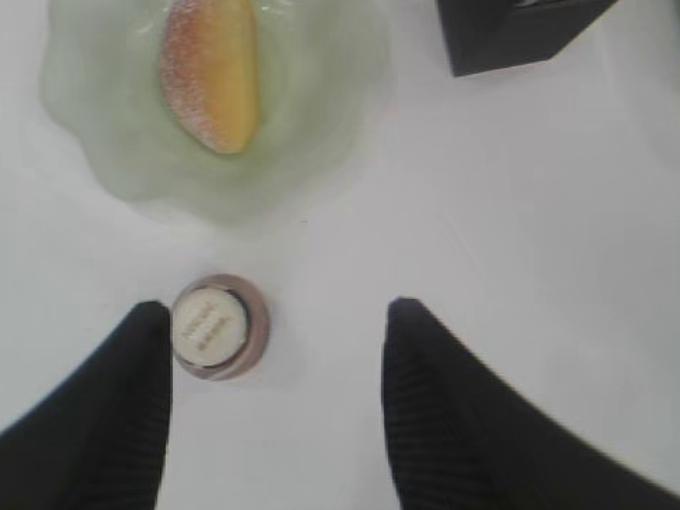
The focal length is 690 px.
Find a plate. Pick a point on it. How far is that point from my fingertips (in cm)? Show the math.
Where the fingertips would meet: pixel (276, 351), depth ≈ 12.0 cm
Plate: pixel (323, 37), depth ≈ 47.7 cm
Forward = object depth - fingertip depth = 47.7 - 12.0 = 35.7 cm
Right of the fingertips ≈ 3.9 cm
Down from the fingertips ≈ -12.1 cm
Total distance = √(forward² + right² + down²) = √(35.7² + 3.9² + (-12.1)²) = 37.9 cm
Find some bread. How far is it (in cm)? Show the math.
Pixel: (210, 87)
Edge pixels: (160, 64), (255, 64)
Span in pixels = 255 - 160 = 95 px
Real span ≈ 5.9 cm
Distance = focal length × real span / span in pixels = 690 × 5.9 / 95 = 42.9 cm
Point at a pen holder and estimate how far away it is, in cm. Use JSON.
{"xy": [490, 34], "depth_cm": 41.8}
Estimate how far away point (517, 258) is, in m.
0.464
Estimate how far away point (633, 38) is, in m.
0.497
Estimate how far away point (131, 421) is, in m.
0.091
